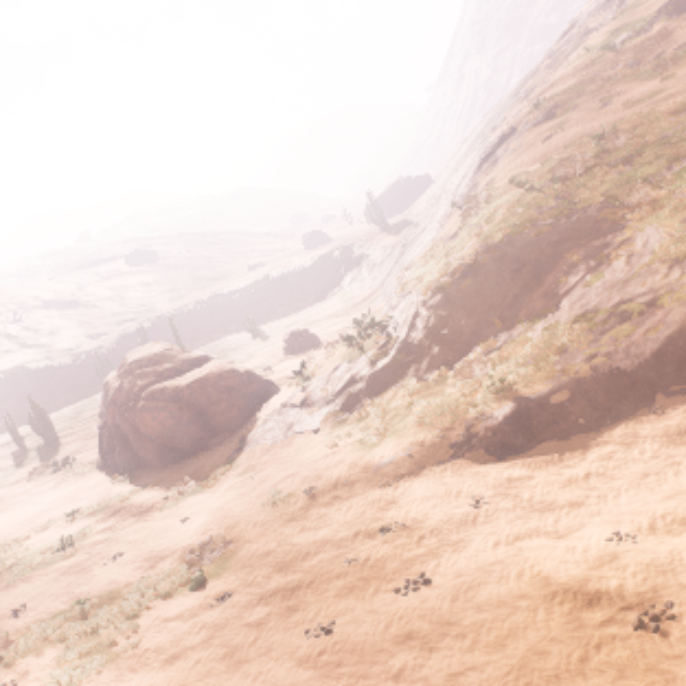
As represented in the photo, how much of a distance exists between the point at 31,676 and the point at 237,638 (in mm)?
5986

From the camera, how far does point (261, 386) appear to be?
31.4 metres

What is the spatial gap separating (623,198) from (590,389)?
8016 mm

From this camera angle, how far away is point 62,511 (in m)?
30.4

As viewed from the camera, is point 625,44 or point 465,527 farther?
point 625,44

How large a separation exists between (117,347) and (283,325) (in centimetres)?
2138

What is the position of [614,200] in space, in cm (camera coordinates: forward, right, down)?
(2442, 916, -473)

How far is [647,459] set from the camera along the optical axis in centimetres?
1634

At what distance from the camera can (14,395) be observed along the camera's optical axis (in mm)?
70271

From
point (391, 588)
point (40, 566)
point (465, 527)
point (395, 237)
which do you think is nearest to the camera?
point (391, 588)

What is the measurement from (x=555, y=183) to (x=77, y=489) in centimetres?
2534

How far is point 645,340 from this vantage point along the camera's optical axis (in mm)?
19272

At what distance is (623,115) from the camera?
30.3m

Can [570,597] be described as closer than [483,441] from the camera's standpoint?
Yes

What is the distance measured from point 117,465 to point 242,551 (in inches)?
678

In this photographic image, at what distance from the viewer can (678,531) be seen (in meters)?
13.3

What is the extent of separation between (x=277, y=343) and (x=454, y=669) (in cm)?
4534

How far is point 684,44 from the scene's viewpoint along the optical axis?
34543 mm

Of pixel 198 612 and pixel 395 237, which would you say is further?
pixel 395 237

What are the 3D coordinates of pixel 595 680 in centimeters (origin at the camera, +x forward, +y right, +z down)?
(1042, 380, 513)

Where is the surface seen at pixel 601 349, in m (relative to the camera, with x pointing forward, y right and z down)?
(19.87, 7.19, 0.25)

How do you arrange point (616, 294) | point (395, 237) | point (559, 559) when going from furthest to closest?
point (395, 237) > point (616, 294) > point (559, 559)

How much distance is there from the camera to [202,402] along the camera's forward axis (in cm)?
3042
